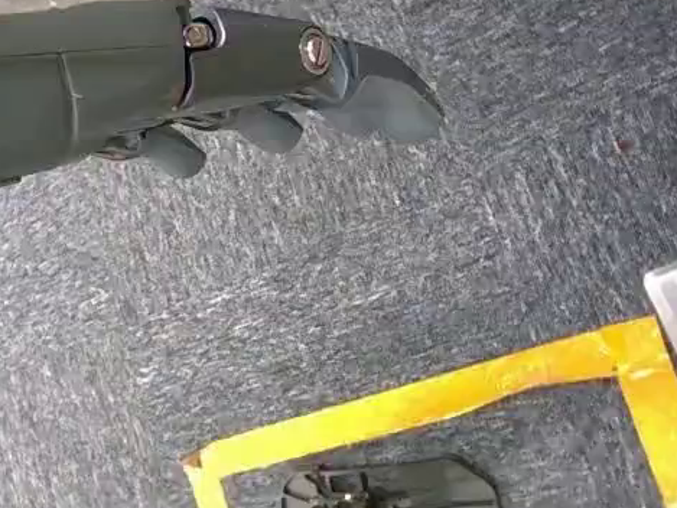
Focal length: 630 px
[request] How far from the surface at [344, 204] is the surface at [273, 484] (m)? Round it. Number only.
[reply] 0.34
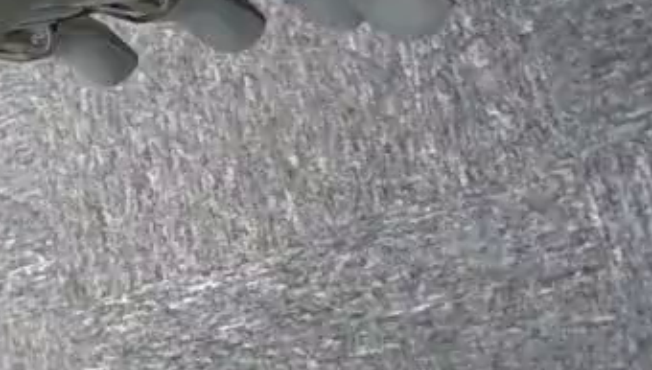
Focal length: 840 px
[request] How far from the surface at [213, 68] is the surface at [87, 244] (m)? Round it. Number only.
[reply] 0.22
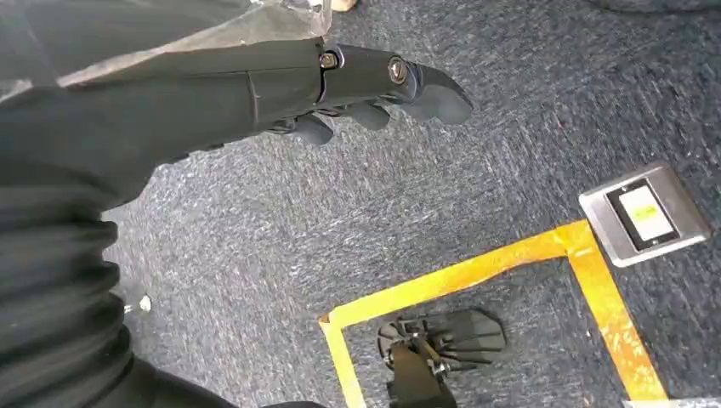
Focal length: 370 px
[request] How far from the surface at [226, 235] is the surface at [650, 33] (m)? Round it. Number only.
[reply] 0.94
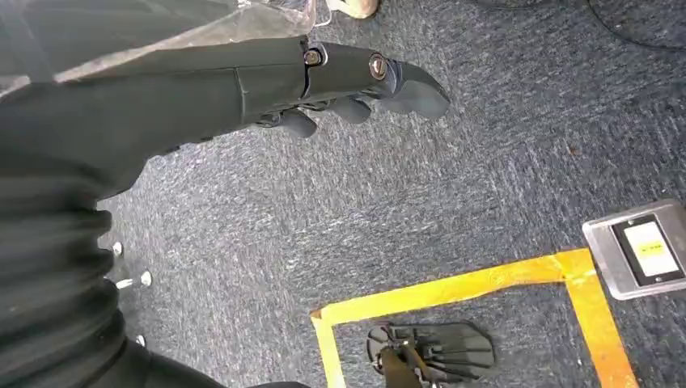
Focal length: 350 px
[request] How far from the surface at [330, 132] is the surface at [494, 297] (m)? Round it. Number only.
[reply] 0.47
